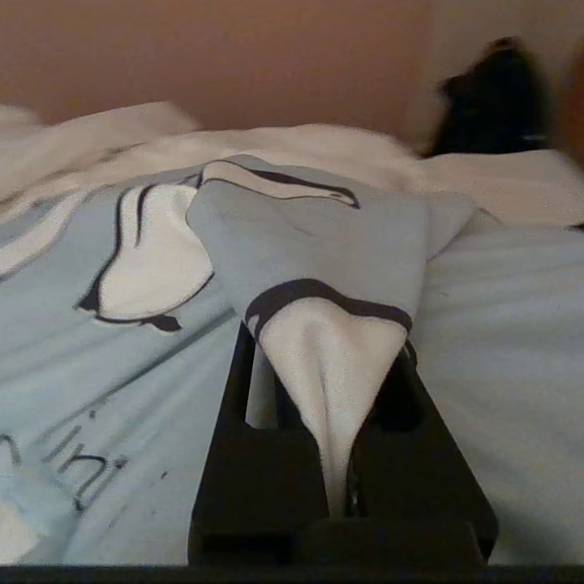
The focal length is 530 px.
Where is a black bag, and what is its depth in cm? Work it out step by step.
Location: (495, 116)
Endpoints: (444, 97), (543, 94)
Apparent size = √((543 - 444)² + (97 - 94)²) = 99 px
Real size ≈ 30.5 cm
Distance from the camera = focal length · real size / apparent size = 530 · 30.5 / 99 = 163.3 cm
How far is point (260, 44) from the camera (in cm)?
204.5
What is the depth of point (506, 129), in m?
1.678
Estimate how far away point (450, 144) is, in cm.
180.2
